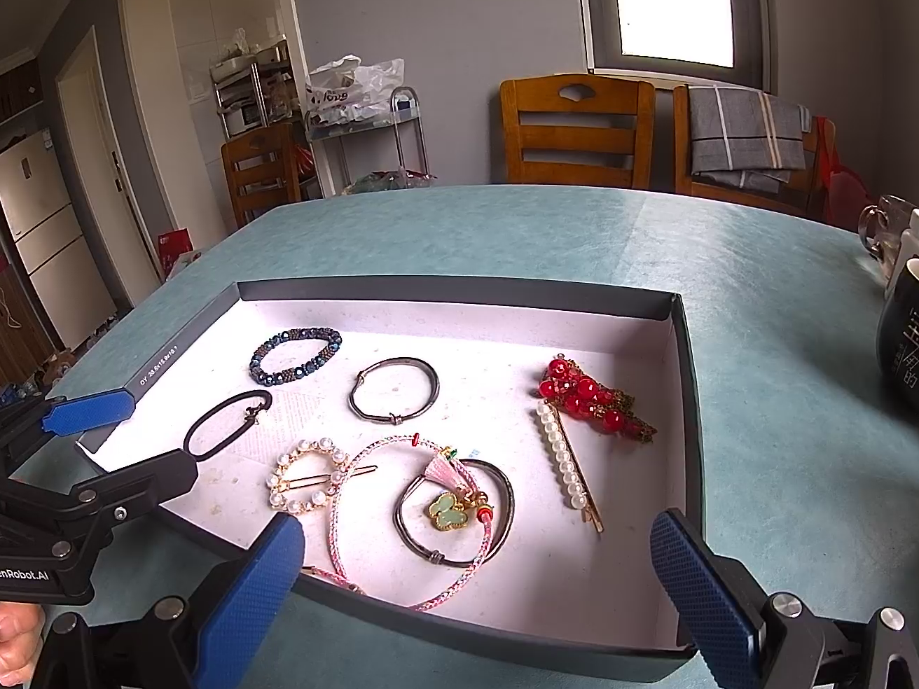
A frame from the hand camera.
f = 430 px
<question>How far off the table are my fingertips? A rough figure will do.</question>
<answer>The drop is 3cm.</answer>
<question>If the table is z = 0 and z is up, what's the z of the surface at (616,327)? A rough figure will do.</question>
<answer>Its height is 2cm.</answer>
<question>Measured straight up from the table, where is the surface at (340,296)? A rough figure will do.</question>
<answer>It's 3cm up.</answer>
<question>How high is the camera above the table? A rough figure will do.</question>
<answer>The camera is at 14cm.</answer>
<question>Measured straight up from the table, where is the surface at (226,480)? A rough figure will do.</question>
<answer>Its height is 0cm.</answer>
